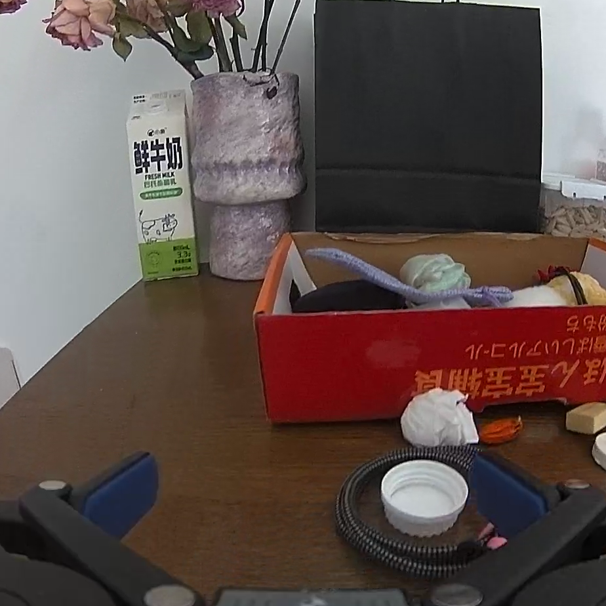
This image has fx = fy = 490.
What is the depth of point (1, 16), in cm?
53.4
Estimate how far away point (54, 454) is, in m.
0.27
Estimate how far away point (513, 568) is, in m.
0.07
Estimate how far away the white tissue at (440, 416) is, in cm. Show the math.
True span ≈ 4.1 cm
Edges: (400, 418), (472, 416)
Span in pixels = √((472 - 400)² + (418 - 416)²) = 72 px
Distance = focal length × true span / span in pixels = 490 × 4.1 / 72 = 27.9 cm
